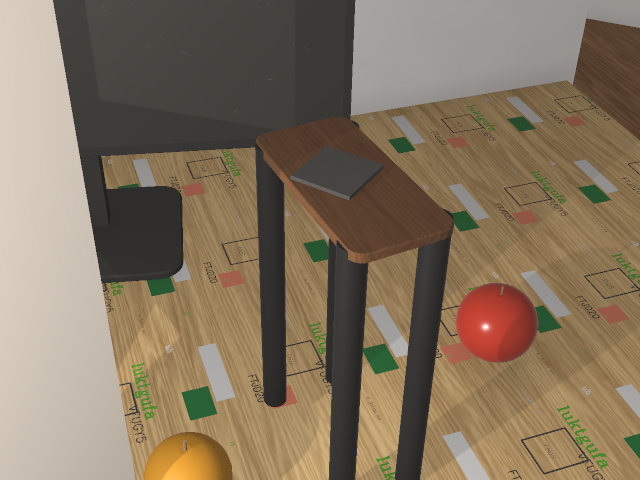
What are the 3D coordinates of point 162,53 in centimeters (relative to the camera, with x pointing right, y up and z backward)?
(-15.7, 18.6, -90.0)

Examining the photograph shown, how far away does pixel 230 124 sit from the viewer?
3.147 feet

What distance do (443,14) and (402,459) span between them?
26.93 inches

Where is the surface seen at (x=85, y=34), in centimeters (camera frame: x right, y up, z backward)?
(-22.8, 20.0, -87.8)

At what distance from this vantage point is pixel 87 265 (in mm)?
540

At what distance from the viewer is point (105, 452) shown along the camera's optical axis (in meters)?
0.635

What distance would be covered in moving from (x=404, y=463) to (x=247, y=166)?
52.1 cm

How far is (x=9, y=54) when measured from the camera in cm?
44.5

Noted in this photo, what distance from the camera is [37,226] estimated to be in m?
0.506

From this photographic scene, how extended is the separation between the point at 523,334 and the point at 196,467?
1.082 ft

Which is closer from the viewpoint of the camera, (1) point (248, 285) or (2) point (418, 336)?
(2) point (418, 336)

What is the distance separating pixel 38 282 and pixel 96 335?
0.063 metres

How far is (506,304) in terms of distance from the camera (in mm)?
842

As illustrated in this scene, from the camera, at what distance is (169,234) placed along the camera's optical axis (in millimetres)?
1020

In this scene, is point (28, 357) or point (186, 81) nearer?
point (28, 357)

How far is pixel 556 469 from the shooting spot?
2.553ft

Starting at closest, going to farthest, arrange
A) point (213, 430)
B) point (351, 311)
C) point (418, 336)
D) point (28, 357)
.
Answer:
point (28, 357)
point (351, 311)
point (418, 336)
point (213, 430)

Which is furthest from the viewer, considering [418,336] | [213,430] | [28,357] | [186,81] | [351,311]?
[186,81]

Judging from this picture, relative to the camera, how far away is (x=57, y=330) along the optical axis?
0.553 m

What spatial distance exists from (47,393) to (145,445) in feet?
0.765

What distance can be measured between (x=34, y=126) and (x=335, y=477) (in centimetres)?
37.7

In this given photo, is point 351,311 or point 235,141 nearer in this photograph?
point 351,311

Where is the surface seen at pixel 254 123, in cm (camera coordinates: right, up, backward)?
(-7.0, 12.4, -96.2)
